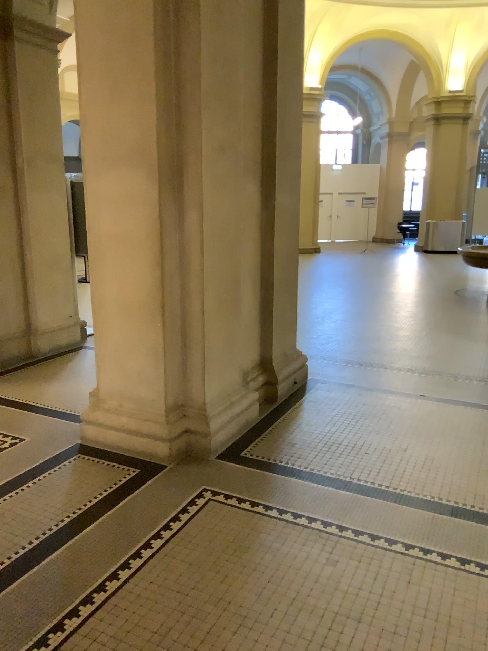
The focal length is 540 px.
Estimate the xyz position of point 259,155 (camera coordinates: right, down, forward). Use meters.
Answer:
(0.12, -1.22, 4.02)

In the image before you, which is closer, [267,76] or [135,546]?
[135,546]

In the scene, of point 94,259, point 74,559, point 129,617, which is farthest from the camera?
point 94,259

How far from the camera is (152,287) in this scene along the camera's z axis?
3.25 m

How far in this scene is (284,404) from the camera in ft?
13.9

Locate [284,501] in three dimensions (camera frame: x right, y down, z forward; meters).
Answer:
(0.22, 0.97, 2.85)

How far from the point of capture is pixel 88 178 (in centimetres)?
328

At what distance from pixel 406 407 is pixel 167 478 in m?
2.01

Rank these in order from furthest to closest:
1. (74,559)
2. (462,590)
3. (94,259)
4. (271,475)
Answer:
(94,259) → (271,475) → (74,559) → (462,590)

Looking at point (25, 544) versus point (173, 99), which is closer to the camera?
point (25, 544)

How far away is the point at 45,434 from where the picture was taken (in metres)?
3.66

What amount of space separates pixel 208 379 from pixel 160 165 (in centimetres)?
135

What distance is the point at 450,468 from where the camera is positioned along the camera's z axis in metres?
3.19

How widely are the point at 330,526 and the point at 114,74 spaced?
8.84ft

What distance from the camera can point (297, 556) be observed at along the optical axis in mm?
2404

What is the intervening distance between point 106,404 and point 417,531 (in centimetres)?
204

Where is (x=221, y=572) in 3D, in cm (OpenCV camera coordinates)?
(-9, 109, 231)

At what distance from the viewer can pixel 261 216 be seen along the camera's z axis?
4.18 metres

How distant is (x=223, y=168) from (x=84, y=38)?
1081mm

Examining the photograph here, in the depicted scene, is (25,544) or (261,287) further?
(261,287)

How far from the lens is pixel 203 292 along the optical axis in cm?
339

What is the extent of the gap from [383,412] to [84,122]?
288 cm

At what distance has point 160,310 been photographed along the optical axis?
3.30m
